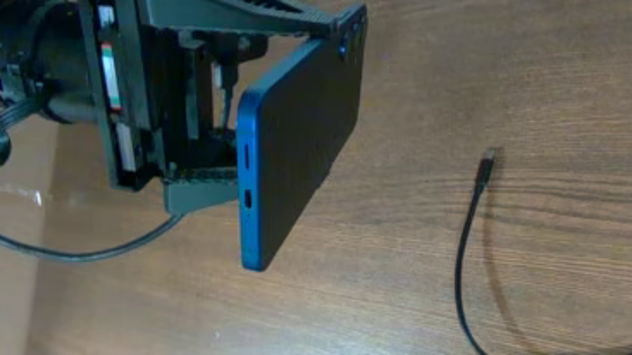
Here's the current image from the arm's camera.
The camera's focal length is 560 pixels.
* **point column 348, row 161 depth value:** 484 mm
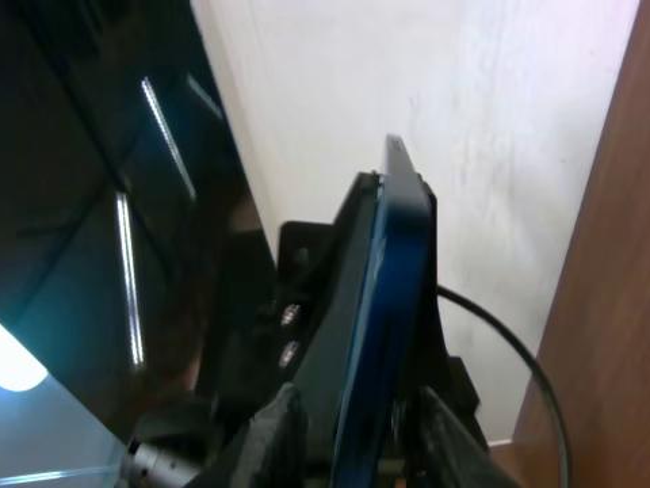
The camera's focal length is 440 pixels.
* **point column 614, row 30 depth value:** 379 mm
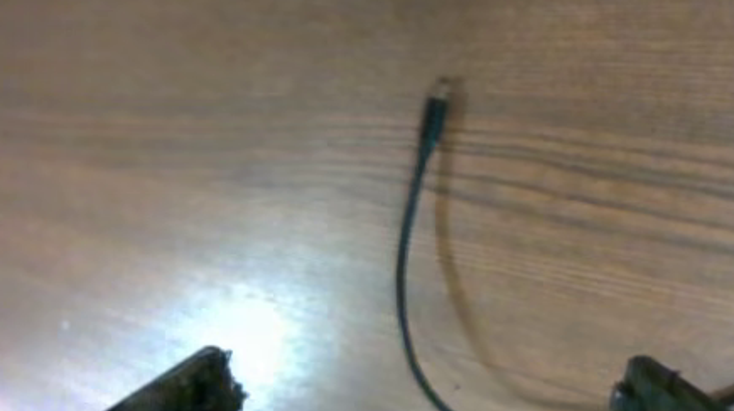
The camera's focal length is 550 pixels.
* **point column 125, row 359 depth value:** 387 mm
